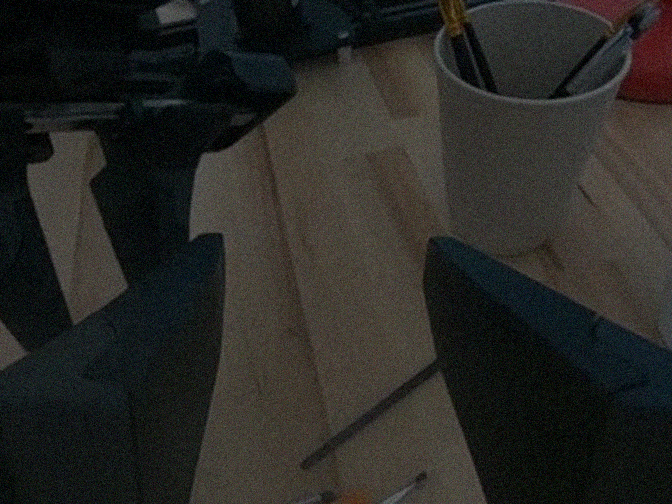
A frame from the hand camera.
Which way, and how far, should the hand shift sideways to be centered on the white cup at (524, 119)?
9.7 centimeters to the right.
